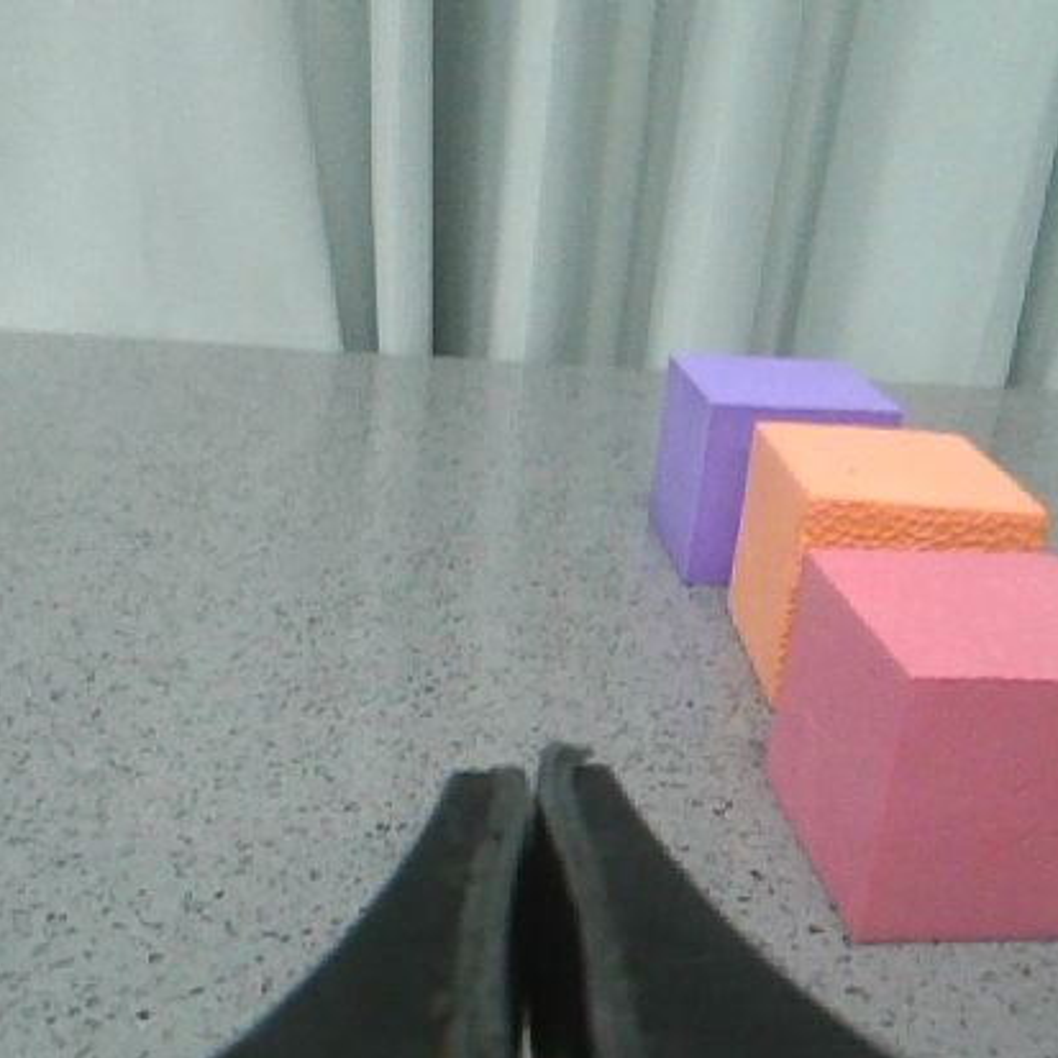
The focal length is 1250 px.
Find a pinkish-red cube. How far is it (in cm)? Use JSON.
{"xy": [982, 744], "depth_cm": 23.3}
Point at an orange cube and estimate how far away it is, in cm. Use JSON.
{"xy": [823, 485], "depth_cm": 31.3}
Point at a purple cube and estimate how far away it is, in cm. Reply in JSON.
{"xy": [721, 395], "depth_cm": 38.5}
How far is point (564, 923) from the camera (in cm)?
9.5
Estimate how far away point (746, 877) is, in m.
0.263
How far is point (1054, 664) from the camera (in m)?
0.233
